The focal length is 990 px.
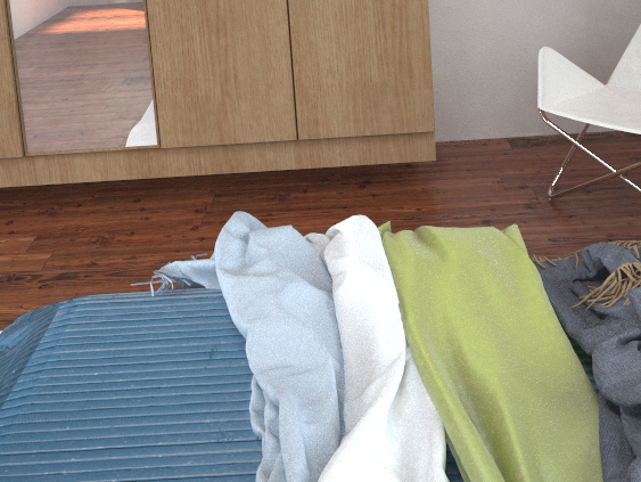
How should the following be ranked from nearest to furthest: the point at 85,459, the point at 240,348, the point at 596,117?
the point at 85,459, the point at 240,348, the point at 596,117

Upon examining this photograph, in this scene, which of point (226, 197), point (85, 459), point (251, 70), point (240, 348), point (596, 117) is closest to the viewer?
point (85, 459)

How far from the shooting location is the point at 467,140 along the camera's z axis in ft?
12.4

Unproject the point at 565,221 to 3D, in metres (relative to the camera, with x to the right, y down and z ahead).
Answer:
(0.73, -0.06, 3.02)

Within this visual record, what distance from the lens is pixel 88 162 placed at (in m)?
3.27

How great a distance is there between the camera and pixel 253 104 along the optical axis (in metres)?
3.15

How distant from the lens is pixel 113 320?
77.9 inches

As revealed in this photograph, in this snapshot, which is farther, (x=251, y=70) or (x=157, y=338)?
(x=251, y=70)

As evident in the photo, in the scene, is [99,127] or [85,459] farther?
[99,127]

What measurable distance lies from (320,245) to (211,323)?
310 mm

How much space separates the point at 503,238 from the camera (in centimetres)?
200

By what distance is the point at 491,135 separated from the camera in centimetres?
379

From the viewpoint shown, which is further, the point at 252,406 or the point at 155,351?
the point at 155,351

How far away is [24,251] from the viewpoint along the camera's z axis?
3.12m

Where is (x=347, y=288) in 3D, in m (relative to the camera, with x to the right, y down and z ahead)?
(0.05, 0.08, 1.84)

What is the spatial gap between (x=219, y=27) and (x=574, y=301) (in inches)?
64.0

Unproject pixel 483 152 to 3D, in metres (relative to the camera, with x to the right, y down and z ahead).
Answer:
(0.60, -0.32, 3.66)

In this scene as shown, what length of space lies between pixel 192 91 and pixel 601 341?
1.84m

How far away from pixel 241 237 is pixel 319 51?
116 centimetres

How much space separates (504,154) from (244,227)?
69.3 inches

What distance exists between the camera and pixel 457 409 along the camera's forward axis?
1.46 m

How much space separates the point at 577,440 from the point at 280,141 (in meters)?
1.97

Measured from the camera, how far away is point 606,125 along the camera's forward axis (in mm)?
2802
